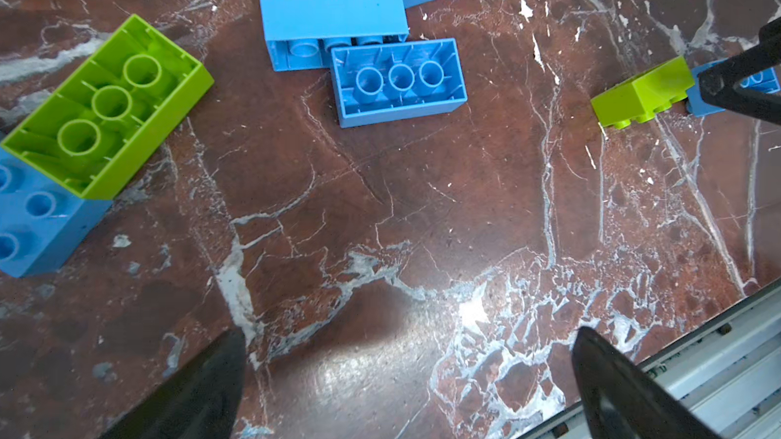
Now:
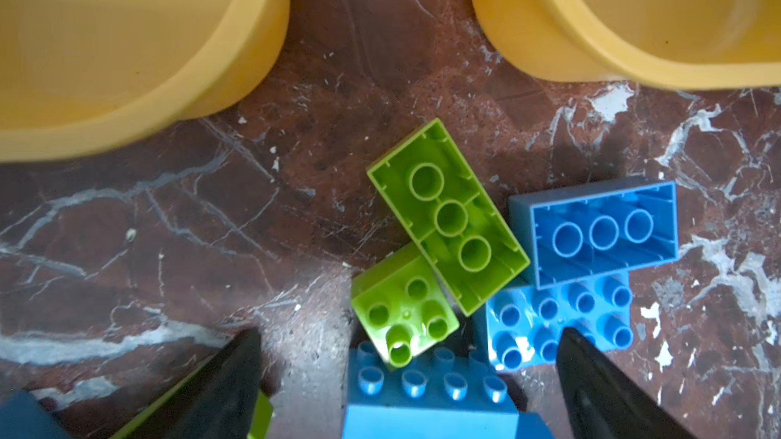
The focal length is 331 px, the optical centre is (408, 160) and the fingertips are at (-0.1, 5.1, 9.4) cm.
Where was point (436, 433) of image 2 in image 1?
[338, 12]
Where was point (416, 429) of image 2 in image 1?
[321, 10]
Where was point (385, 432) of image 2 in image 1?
[297, 15]
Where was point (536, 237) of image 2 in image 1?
out of view
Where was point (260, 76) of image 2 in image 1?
out of view
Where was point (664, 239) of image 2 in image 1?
out of view
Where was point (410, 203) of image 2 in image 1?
out of view
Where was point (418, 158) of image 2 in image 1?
out of view
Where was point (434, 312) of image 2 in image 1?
out of view
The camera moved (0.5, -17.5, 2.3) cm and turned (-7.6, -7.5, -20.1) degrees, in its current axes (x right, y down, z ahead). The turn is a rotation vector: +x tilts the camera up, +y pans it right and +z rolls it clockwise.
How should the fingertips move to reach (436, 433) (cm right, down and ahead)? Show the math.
Same point in image 1: (338, 12)
Lens distortion: small
Corrected for the turn = (338, 12) rotated by (7.6, 7.5, 20.1) degrees = (444, -51)
Shift in y = -51 − 433 = -484 px
Pixels from centre = -51 − 160 = -211 px
Depth = (focal length × move down − pixels from centre × move ahead) / shift = (331 × (-17.5) − (-211) × 2.3) / (-484) = (-5792.5 − (-485.3)) / (-484) = -5307.2 / (-484) = 11.0 cm
Right of the camera ≈ 0.9 cm
Down from the camera ≈ 8.5 cm
Offset = (right, down, depth) − fingertips = (0.9, 8.5, 11.0) − (-0.1, 5.1, 9.4) = (1.0, 3.4, 1.6) cm
If I closed now, would that point be between the fingertips? no
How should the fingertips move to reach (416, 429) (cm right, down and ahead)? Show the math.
Same point in image 1: (321, 10)
Lens distortion: small
Corrected for the turn = (321, 10) rotated by (7.6, 7.5, 20.1) degrees = (428, -58)
Shift in y = -58 − 429 = -487 px
Pixels from centre = -58 − 160 = -218 px
Depth = (focal length × move down − pixels from centre × move ahead) / shift = (331 × (-17.5) − (-218) × 2.3) / (-487) = (-5792.5 − (-501.4)) / (-487) = -5291.1 / (-487) = 10.9 cm
Right of the camera ≈ 0.3 cm
Down from the camera ≈ 8.3 cm
Offset = (right, down, depth) − fingertips = (0.3, 8.3, 10.9) − (-0.1, 5.1, 9.4) = (0.4, 3.2, 1.5) cm
If I closed now, would that point be between the fingertips? no
